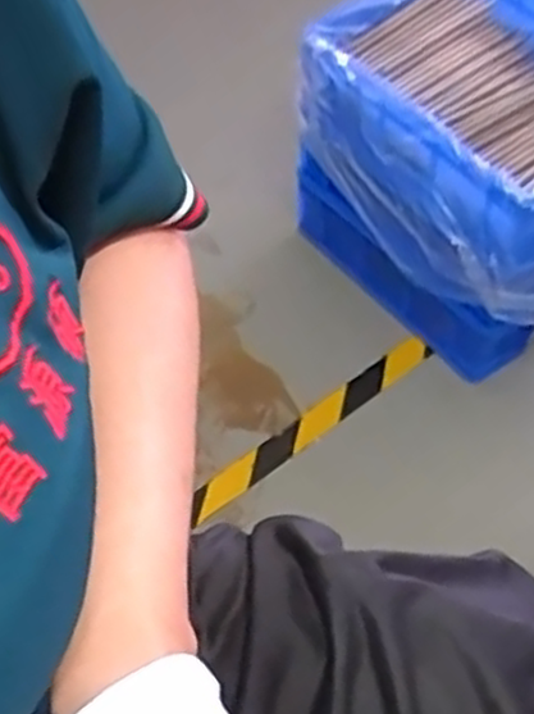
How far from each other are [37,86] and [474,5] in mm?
1124

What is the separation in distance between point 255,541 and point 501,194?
666mm

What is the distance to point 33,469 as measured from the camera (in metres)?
0.208

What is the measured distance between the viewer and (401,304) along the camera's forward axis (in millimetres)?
1303

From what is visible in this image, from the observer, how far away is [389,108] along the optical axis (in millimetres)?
1126

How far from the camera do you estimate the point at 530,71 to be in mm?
1231

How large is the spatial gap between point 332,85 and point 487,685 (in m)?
0.871

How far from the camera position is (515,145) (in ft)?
4.031

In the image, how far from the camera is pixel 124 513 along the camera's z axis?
0.920 feet

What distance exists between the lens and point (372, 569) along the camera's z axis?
1.514 ft

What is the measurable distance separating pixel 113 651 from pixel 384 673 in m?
0.232

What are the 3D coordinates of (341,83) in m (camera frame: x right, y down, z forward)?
(0.086, -0.312, 1.156)

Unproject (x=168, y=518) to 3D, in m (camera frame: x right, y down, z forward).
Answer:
(-0.033, 0.054, 0.292)

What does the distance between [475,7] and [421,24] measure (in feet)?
0.222

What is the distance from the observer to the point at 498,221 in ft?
3.464

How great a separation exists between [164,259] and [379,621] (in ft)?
0.721

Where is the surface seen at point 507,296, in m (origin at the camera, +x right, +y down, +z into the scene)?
(0.275, -0.062, 1.078)

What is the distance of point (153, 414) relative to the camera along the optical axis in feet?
1.016
